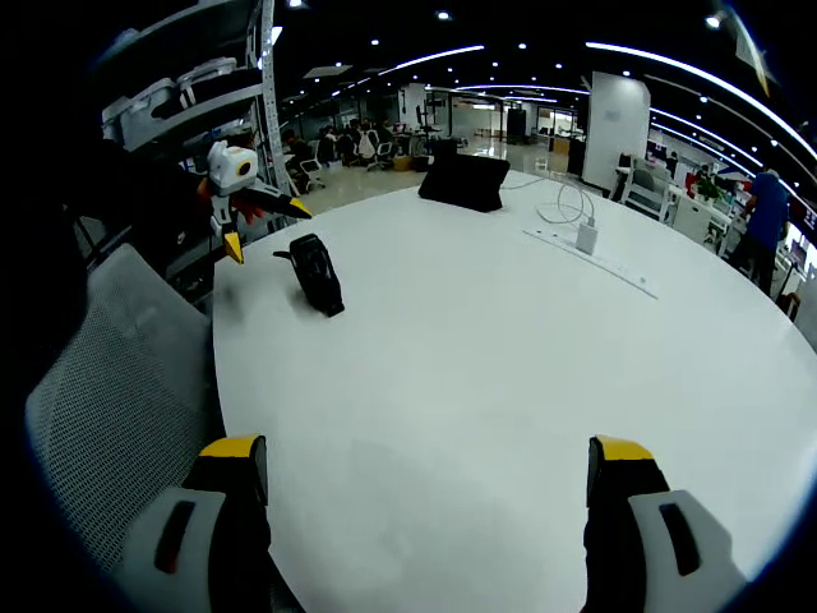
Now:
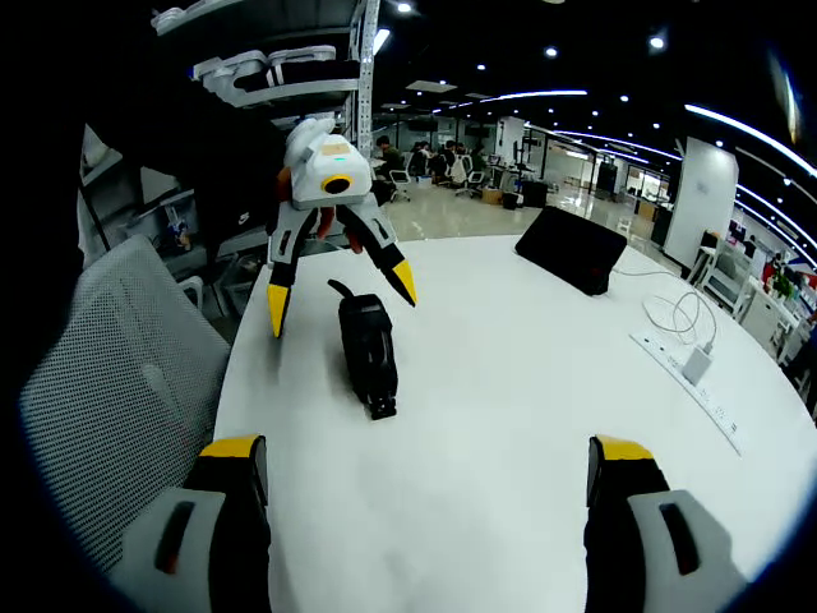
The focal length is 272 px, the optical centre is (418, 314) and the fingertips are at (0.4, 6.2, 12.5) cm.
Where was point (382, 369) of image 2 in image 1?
[327, 279]
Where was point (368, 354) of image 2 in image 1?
[314, 265]
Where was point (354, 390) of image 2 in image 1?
[310, 303]
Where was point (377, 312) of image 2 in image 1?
[314, 241]
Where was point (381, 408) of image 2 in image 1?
[333, 307]
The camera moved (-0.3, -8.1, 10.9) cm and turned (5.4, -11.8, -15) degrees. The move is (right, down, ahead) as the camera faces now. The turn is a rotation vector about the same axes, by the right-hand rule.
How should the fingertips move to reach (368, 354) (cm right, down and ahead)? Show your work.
Same point in image 1: (314, 265)
Lens distortion: too large to triangulate
Estimated depth ≈ 22.4 cm
Right of the camera = (x − centre x) × depth / focal length = (368 − 418) × 22.4 / 272 = -4.1 cm
Down from the camera = (y − centre y) × depth / focal length = (354 − 314) × 22.4 / 272 = 3.3 cm
Offset = (right, down, depth) − fingertips = (-4.1, 3.3, 22.4) − (0.4, 6.2, 12.5) = (-4.5, -2.9, 9.9) cm
Between the fingers? no
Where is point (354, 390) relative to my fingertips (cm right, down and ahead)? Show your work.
Same point in image 1: (310, 303)
Lens distortion: too large to triangulate
Estimated depth ≈ 24.8 cm
Right of the camera ≈ -6.1 cm
Down from the camera ≈ 7.3 cm
Offset = (right, down, depth) − fingertips = (-6.1, 7.3, 24.8) − (0.4, 6.2, 12.5) = (-6.5, 1.1, 12.3) cm
Between the fingers? no
